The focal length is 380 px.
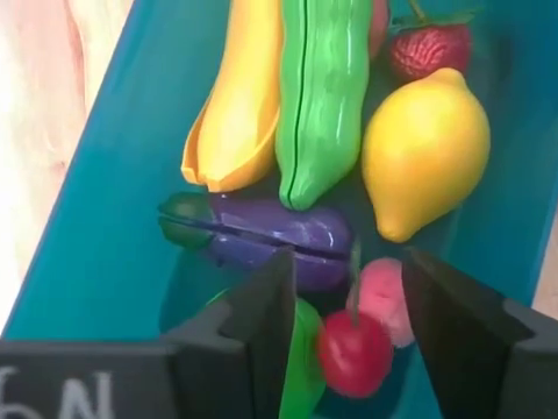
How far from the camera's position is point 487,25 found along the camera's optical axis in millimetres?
138

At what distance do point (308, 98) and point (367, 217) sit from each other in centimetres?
5.4

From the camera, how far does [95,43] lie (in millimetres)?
198

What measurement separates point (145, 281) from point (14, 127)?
4.51 inches

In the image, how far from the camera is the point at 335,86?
127 millimetres

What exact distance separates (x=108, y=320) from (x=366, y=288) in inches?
3.72

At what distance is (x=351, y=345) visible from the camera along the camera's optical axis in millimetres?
120

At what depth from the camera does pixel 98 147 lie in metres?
0.119

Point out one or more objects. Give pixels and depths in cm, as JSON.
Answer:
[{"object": "strawberry", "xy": [430, 49], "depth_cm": 13.2}, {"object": "purple eggplant", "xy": [273, 233], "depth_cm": 13.1}, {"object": "green pod", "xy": [320, 94], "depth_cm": 12.8}, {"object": "red cherry", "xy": [351, 348], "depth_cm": 11.9}, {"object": "yellow banana", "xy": [241, 99], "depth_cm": 13.1}, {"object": "lemon", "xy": [424, 151], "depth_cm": 12.1}]

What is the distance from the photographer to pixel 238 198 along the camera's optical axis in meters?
0.139

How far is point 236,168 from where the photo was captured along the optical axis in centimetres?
13.2

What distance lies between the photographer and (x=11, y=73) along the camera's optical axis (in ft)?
0.672

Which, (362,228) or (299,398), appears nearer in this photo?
(299,398)

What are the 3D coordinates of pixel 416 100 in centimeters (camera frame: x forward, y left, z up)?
(12.3, -4.6, 3.6)

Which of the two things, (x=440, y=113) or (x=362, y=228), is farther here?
(x=362, y=228)

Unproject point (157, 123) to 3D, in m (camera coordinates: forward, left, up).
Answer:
(0.137, 0.043, 0.030)

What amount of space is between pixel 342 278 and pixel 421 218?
35 millimetres
